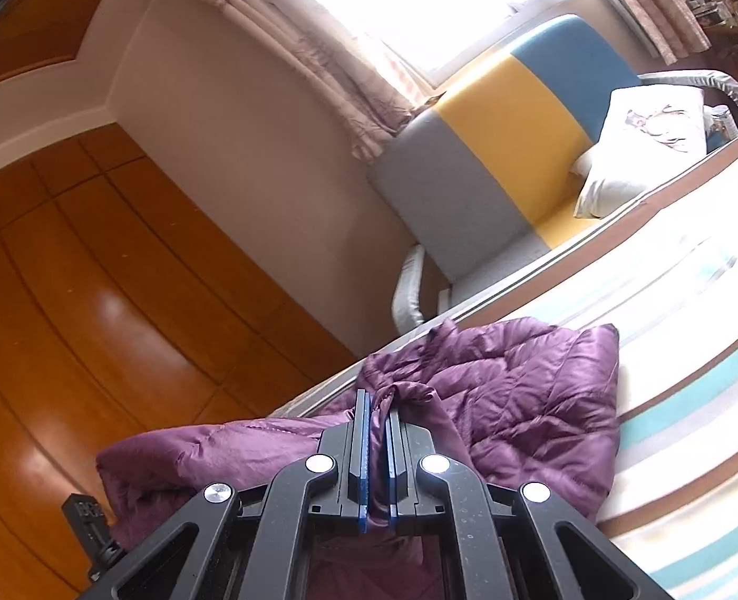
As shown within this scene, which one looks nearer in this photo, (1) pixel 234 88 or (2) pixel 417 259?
(2) pixel 417 259

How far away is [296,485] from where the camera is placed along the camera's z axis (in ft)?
0.213

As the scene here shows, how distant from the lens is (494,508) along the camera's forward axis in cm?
6.0

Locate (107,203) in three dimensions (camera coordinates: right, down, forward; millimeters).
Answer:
(-1340, -524, 1215)

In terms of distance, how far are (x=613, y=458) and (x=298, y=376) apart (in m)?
1.585

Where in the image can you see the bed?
(718, 390)

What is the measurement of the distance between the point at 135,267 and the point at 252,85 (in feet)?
3.314

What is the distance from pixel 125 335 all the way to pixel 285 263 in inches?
37.12

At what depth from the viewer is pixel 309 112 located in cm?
126.1

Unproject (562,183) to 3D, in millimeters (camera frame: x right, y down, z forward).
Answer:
(613, -383, 857)

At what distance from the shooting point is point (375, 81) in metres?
1.013

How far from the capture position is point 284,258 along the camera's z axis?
1.734 metres

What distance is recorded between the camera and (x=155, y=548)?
0.040 meters

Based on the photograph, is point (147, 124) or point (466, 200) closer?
point (466, 200)

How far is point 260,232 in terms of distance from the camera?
168.2 centimetres

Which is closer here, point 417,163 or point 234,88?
point 417,163

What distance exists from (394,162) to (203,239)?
1.130 meters

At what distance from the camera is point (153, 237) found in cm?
136.2
